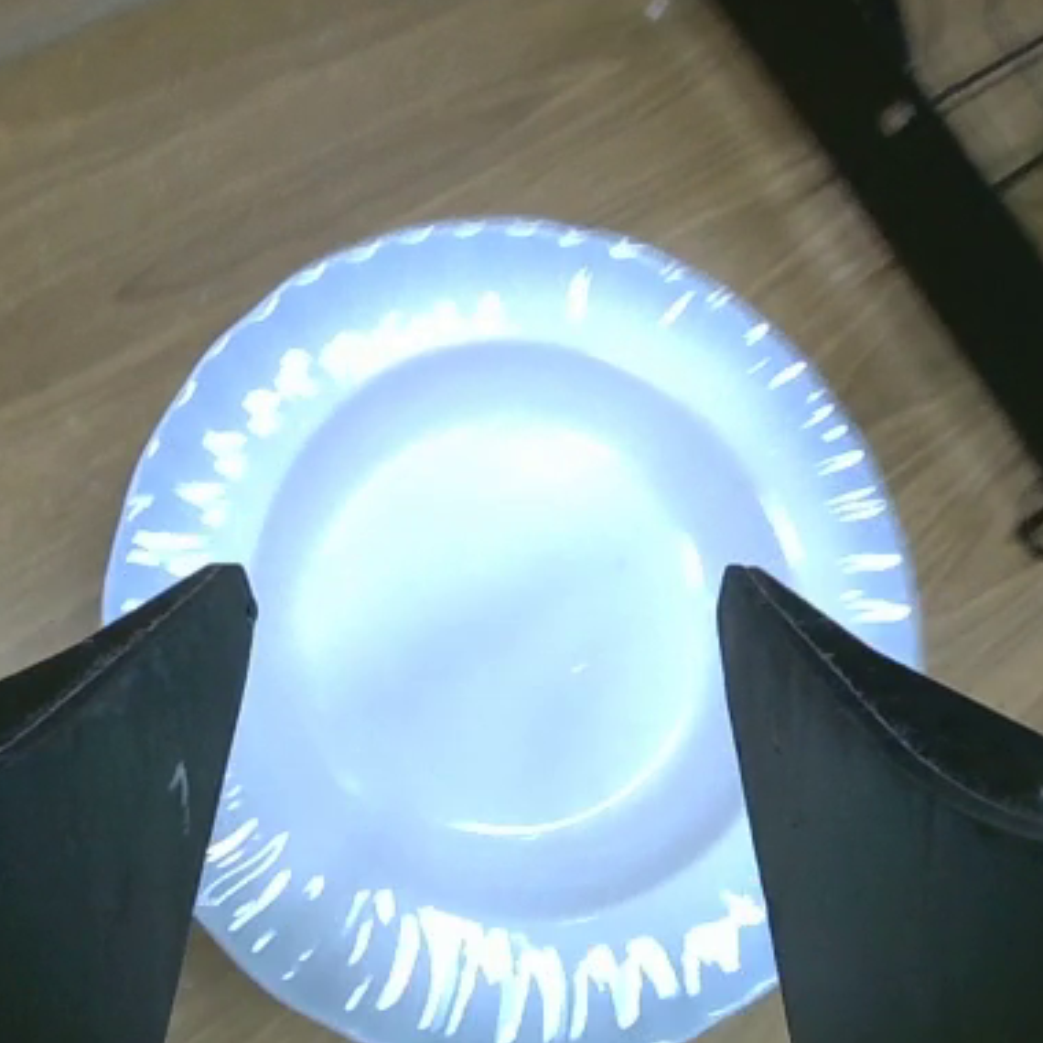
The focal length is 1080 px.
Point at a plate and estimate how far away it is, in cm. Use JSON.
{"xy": [487, 451], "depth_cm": 28.8}
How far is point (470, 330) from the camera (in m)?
0.28
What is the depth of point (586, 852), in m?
0.26
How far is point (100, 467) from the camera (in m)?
0.28
